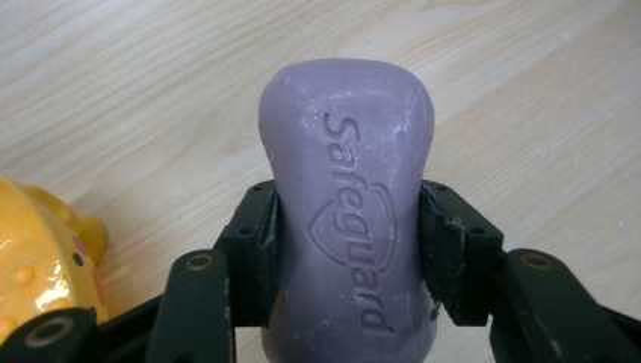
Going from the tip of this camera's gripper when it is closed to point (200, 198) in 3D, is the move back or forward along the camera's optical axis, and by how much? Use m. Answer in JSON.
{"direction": "forward", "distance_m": 0.065}

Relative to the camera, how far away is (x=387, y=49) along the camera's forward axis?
8.16 inches

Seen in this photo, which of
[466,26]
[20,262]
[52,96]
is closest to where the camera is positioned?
[20,262]

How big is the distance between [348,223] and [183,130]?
0.148 m

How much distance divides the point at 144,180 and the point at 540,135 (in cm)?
23.3

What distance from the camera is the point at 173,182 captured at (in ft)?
0.589

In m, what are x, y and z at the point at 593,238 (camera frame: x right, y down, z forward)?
(0.156, 0.032, 0.187)

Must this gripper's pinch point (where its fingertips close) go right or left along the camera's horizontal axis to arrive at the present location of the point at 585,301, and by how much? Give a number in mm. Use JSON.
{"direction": "right", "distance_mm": 33}

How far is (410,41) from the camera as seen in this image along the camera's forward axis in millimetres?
210

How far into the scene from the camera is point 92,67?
192mm

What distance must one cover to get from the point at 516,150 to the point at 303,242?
6.92 inches

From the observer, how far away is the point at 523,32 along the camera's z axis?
0.216 metres

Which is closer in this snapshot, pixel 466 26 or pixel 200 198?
pixel 200 198

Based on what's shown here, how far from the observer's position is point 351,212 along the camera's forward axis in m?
0.071

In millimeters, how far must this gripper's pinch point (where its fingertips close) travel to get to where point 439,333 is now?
105

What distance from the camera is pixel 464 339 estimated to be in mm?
170

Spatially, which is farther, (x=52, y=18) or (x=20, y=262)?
(x=52, y=18)

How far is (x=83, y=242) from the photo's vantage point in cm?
15.0

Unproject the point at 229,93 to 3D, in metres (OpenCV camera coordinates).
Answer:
(-0.054, -0.053, 0.194)

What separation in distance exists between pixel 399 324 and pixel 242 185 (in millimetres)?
129

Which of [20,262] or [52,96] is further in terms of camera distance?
[52,96]

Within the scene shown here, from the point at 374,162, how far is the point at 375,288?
0.089 feet

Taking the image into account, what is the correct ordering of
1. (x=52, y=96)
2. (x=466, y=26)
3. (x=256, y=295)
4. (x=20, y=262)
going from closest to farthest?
(x=256, y=295)
(x=20, y=262)
(x=52, y=96)
(x=466, y=26)

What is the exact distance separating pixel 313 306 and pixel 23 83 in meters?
0.221

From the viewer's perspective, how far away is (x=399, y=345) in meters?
0.072

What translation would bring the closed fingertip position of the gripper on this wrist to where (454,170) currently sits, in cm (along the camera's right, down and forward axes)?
(6.8, -1.4, 7.8)

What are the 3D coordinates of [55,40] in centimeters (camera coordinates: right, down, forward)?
(-15.8, -8.5, 19.4)
